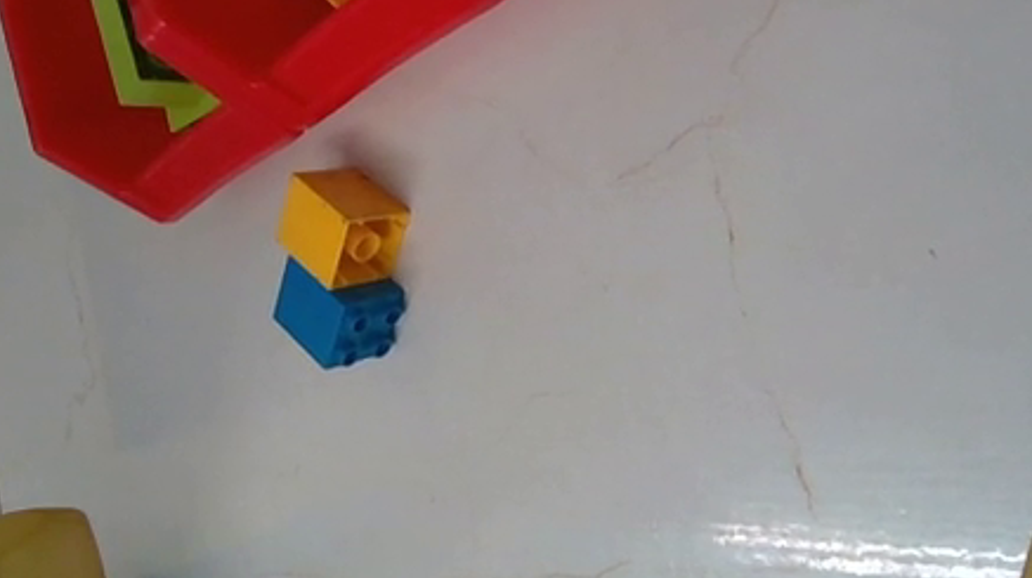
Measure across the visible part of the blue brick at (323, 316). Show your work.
Physical size: about 4.9 cm
Endpoints: (278, 307), (396, 331)
Size in pixels = sqrt((396 - 278)^2 + (331 - 307)^2) = 120 px
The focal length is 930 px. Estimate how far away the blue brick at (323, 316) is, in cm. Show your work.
Distance from the camera = focal length * physical size / size in pixels = 930 * 4.9 / 120 = 38.0 cm
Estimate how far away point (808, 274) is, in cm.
26.4
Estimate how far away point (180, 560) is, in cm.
52.9
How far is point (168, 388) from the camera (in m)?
0.51
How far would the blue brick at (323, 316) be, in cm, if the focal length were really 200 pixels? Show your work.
Distance from the camera = focal length * physical size / size in pixels = 200 * 4.9 / 120 = 8.2 cm
